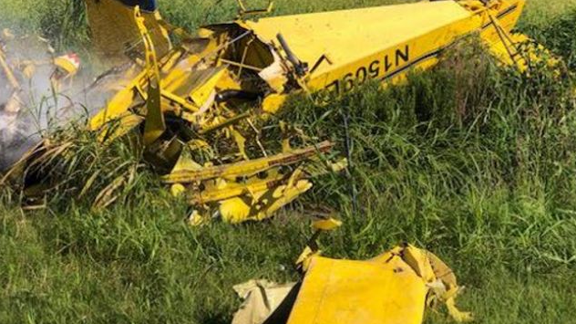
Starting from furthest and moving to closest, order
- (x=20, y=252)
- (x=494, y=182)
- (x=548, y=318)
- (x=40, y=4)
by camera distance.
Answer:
(x=40, y=4) → (x=494, y=182) → (x=20, y=252) → (x=548, y=318)

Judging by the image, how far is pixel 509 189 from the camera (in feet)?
15.4

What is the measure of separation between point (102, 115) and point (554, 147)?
3098 mm

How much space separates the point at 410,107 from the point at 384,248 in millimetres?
1706

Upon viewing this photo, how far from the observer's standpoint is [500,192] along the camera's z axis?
14.7 feet

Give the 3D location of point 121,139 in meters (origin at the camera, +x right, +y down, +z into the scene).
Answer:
(-1.06, -0.15, 4.49)

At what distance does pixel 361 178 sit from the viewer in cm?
476

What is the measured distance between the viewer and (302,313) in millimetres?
2581

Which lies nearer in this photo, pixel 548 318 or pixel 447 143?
pixel 548 318

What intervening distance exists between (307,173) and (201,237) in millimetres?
939

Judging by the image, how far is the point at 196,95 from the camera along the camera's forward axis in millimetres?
4776

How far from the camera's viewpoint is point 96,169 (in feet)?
14.3

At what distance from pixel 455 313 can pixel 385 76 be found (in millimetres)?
2741

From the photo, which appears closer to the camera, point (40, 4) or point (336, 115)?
point (336, 115)

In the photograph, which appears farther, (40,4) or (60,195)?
(40,4)

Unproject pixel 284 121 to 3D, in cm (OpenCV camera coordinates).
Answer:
(-2, -29, 506)

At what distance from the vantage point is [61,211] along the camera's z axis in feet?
14.5

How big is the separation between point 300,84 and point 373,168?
808 millimetres

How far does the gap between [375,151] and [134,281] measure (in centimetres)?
202

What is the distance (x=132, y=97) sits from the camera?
478 cm

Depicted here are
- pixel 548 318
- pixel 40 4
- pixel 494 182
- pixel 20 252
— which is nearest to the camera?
pixel 548 318

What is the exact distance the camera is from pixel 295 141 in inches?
201

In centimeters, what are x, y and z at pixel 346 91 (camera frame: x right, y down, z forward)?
(45, -54, 539)
